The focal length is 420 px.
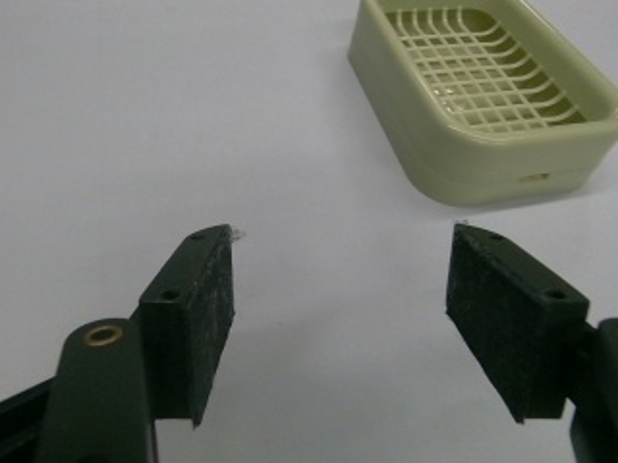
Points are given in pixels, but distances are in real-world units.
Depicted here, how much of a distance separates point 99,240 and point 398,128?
0.414ft

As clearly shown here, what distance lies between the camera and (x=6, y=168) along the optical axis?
160 millimetres

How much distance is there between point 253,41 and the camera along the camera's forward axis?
0.226 m

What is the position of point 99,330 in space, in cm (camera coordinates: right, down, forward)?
(-3.3, 1.6, 6.6)

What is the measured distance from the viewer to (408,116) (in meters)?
0.171

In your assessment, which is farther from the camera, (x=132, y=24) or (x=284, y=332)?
(x=132, y=24)

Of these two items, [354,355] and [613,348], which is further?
[354,355]

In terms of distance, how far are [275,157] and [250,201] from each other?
0.086 ft

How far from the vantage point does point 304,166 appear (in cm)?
17.5

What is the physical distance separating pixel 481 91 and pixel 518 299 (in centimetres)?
14.2

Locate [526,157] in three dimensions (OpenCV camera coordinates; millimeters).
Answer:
(80, -27, 156)

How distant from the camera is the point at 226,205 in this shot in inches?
6.27

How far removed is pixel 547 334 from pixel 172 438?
0.313 ft

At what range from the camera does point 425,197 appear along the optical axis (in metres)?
0.172

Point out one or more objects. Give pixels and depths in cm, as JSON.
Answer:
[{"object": "soap dish", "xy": [481, 91], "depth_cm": 19.0}]

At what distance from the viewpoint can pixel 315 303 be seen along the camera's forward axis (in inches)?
5.50

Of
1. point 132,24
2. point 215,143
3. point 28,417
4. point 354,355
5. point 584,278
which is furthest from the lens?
point 132,24

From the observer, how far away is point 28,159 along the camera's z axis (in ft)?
0.536
